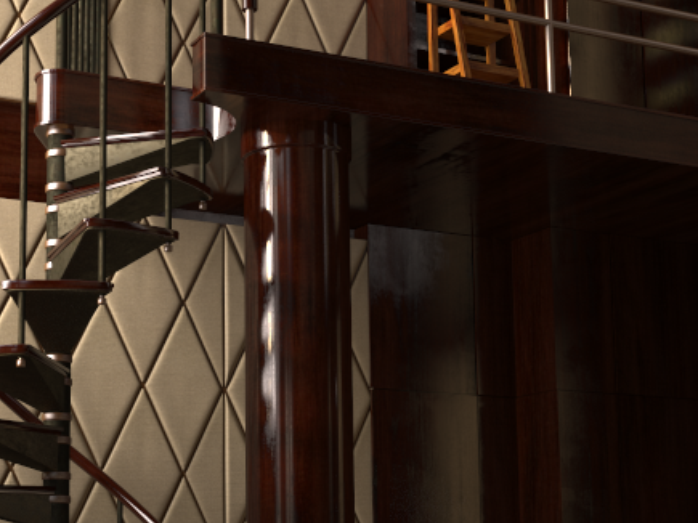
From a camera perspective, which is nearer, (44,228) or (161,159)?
(161,159)

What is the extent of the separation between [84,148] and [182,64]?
3.33ft

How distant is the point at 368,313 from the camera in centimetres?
522

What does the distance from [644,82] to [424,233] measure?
990 millimetres

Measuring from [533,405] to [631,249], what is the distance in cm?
72

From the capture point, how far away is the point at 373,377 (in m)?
5.17

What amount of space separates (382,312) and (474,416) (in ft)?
1.75

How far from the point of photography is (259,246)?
13.4ft

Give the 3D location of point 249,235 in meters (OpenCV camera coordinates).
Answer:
(-0.29, -0.08, 4.12)

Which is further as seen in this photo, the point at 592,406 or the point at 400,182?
the point at 592,406

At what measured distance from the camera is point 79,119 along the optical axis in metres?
4.10

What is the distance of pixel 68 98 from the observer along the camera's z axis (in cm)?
409

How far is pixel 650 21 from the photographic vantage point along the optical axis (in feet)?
18.3

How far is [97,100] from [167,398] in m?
1.11

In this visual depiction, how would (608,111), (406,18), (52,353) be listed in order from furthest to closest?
(406,18) → (608,111) → (52,353)

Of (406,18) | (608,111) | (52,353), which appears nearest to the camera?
(52,353)

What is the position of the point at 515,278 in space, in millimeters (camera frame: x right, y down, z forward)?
(631, 69, 5554)

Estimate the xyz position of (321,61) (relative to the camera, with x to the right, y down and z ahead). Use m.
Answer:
(-0.08, -0.56, 4.06)

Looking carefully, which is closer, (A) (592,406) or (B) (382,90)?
(B) (382,90)

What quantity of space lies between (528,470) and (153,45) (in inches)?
81.6

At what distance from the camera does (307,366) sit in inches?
156

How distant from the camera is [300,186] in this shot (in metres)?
4.07

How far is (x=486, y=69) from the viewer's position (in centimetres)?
503
